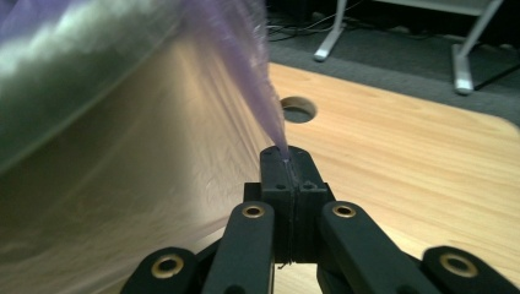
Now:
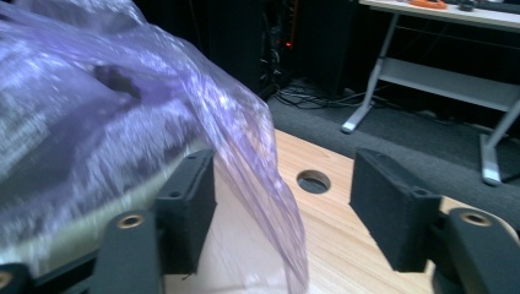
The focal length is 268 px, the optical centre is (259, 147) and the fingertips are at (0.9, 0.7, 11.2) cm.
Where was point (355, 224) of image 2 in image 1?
[350, 150]
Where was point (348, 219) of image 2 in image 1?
[342, 146]
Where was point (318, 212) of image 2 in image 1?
[305, 143]
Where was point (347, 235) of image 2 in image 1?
[343, 164]
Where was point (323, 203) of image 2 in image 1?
[310, 133]
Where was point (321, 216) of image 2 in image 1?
[310, 147]
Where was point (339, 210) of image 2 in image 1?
[329, 137]
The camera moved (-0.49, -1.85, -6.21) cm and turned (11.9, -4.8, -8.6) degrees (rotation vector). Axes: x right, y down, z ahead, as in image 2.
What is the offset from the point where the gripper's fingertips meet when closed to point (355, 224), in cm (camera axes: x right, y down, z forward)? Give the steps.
In image 1: (350, 150)
Lens distortion: small
With the camera's turn undone = (350, 150) rotated by (-11.9, 4.8, 8.6) degrees = (373, 224)
Parallax in x = 373 − 355 = 18 px
Pixels from centre = 373 − 259 = 114 px
Depth = (focal length × move right − pixels from centre × move ahead) / parallax = (268 × (-0.49) − 114 × (-6.21)) / 18 = (-131.32 − (-707.94)) / 18 = 576.62 / 18 = 32.0 cm
Right of the camera ≈ 11.5 cm
Down from the camera ≈ 9.4 cm
From the fingertips = (right, down, depth) − fingertips = (11.5, 9.4, 32.0) − (0.9, 0.7, 11.2) = (10.6, 8.7, 20.8) cm
Between the fingers? no
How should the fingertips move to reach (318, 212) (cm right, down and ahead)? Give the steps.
In image 1: (305, 143)
Lens distortion: small
With the camera's turn undone = (305, 143) rotated by (-11.9, 4.8, 8.6) degrees = (326, 209)
Parallax in x = 326 − 318 = 8 px, too small to triangulate
Depth by eye ≈ 34.1 cm
Right of the camera = (x − centre x) × depth / focal length = (318 − 259) × 34.1 / 268 = 7.5 cm
Down from the camera = (y − centre y) × depth / focal length = (212 − 147) × 34.1 / 268 = 8.3 cm
From the fingertips = (right, down, depth) − fingertips = (7.5, 8.3, 34.1) − (0.9, 0.7, 11.2) = (6.6, 7.6, 22.9) cm
Between the fingers? no
